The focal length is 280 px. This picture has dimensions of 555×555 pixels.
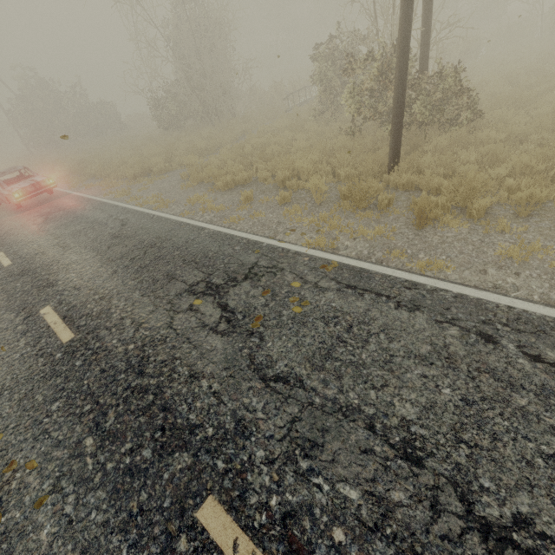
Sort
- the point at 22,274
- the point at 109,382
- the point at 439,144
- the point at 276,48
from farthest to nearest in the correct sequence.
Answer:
the point at 276,48 → the point at 439,144 → the point at 22,274 → the point at 109,382

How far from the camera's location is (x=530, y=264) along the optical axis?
3.99 metres

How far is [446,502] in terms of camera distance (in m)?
2.04

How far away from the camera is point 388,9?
8.69 meters

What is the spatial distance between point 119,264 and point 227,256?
2.56 m

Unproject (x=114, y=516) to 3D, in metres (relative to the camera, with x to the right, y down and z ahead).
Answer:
(-1.41, 2.06, 2.40)

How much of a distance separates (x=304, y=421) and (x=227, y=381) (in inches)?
39.5

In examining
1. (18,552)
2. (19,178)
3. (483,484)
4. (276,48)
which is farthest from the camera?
(276,48)

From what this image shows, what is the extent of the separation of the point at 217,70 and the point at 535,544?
21.7m

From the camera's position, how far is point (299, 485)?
230cm

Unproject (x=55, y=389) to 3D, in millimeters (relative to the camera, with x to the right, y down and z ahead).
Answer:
(-2924, 1476, 3648)

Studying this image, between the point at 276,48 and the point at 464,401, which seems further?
the point at 276,48

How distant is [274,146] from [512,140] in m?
7.41

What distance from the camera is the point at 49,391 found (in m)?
3.64

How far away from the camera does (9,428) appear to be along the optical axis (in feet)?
10.9

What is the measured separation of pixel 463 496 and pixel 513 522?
29cm

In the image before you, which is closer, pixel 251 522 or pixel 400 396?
pixel 251 522

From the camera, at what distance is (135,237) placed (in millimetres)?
7148

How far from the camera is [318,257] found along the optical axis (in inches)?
193

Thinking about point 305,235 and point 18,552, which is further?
point 305,235

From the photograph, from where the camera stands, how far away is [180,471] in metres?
2.56

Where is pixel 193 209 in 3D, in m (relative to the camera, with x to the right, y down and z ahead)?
(-2.55, -2.07, 8.45)
